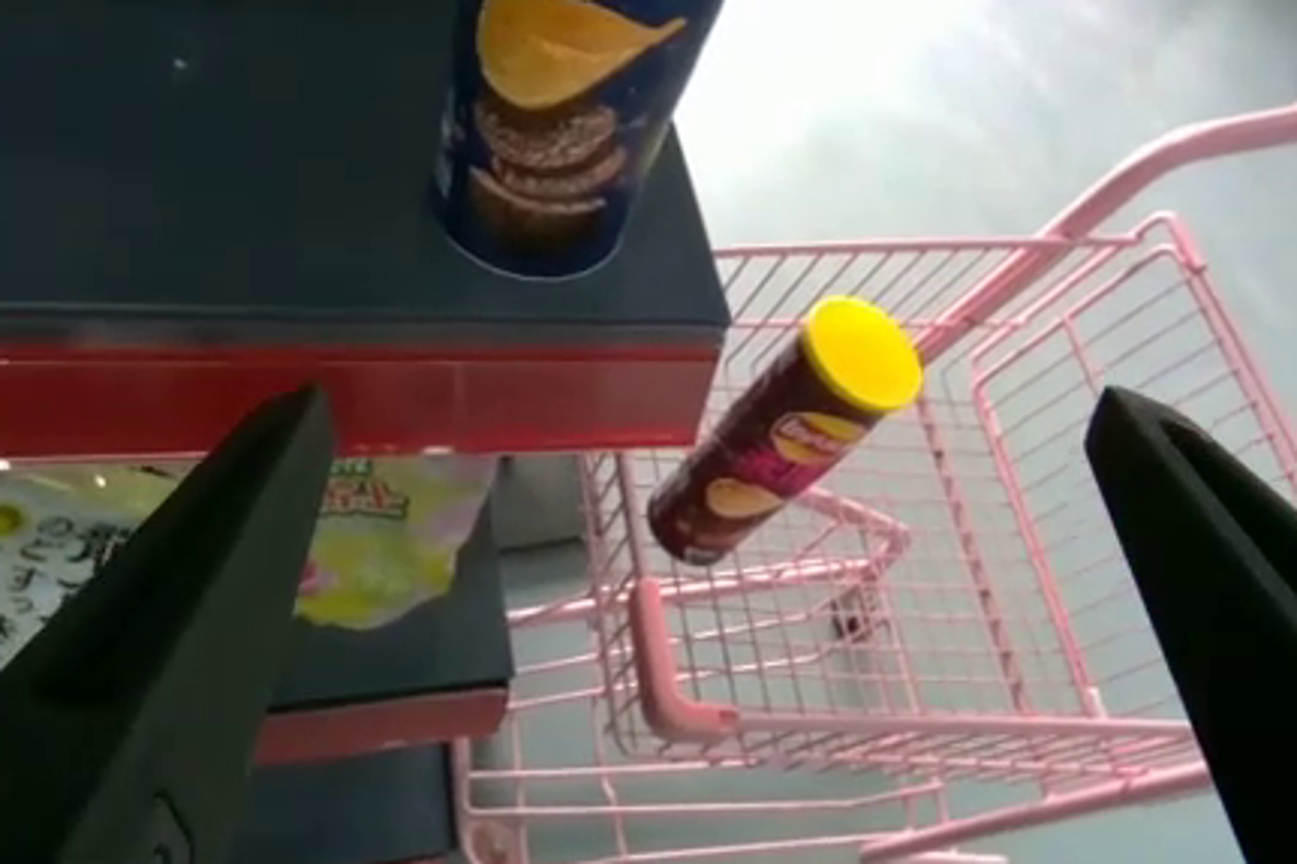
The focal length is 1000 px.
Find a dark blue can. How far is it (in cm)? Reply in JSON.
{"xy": [573, 76], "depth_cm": 24.9}
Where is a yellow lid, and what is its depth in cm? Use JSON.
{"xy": [865, 356], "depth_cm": 51.0}
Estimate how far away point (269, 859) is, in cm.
93.4
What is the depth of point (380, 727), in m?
0.655
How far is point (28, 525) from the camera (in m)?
0.613
